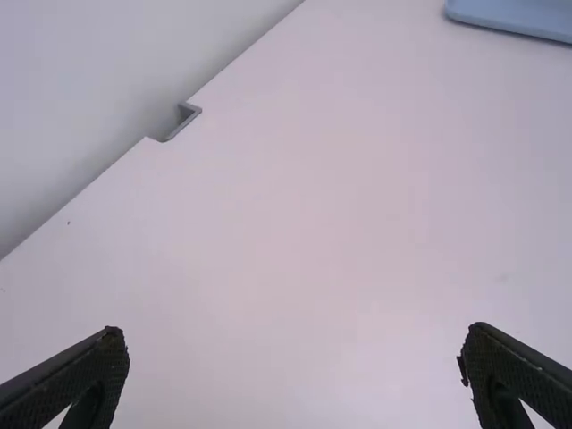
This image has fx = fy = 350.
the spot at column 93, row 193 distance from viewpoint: 0.351m
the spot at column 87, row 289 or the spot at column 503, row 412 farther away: the spot at column 87, row 289
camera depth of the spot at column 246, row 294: 0.278m
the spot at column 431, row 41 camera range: 0.471m
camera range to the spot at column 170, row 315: 0.272m
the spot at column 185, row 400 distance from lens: 0.237m
